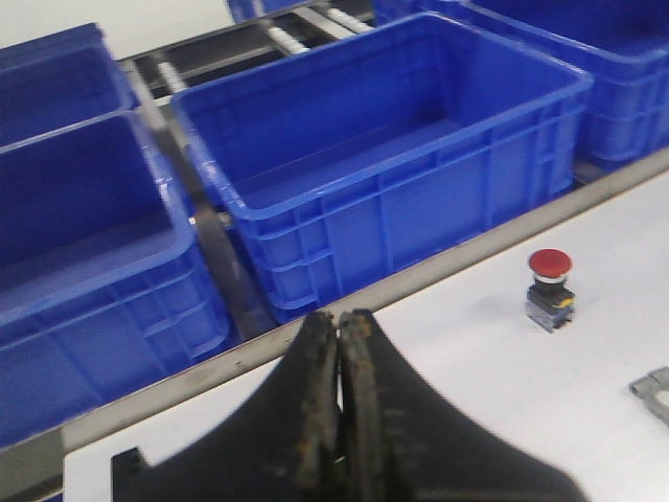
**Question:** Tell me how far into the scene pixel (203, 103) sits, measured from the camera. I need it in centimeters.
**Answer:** Roughly 70.7 centimeters.

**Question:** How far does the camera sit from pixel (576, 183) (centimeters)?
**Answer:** Close to 67.6 centimeters.

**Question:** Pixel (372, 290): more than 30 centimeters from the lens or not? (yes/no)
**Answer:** yes

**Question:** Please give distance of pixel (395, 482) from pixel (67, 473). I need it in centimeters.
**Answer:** Roughly 54.4 centimeters.

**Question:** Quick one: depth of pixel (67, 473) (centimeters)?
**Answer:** I'd say 49.4 centimeters.

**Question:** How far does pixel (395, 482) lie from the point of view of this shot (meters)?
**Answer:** 0.064 meters from the camera.

